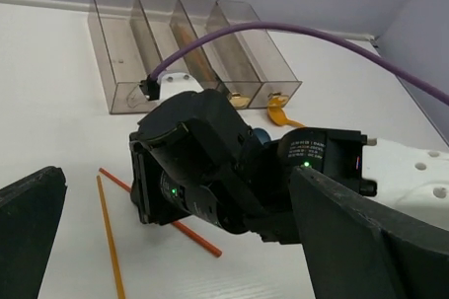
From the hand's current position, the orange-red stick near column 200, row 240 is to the right.
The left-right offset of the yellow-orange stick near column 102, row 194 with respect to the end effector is 10 cm left.
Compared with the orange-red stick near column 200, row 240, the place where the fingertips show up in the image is higher.
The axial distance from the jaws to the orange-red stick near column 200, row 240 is 12 cm.
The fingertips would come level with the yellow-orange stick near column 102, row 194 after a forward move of 16 cm.
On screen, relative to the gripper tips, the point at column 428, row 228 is lower.
